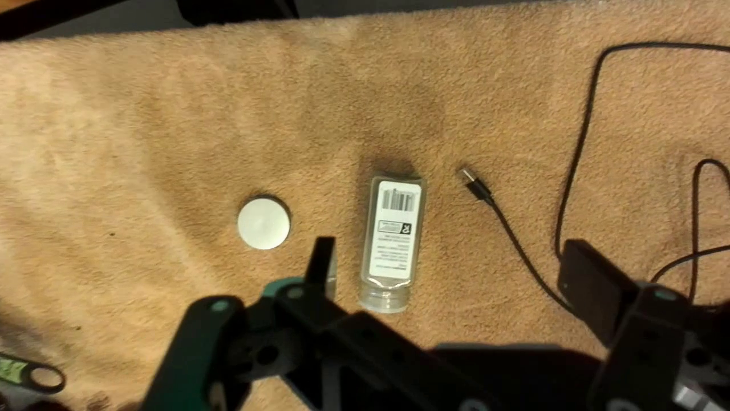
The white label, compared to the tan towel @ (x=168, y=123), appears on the right side in the image.
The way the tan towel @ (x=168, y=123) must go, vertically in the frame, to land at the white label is down.
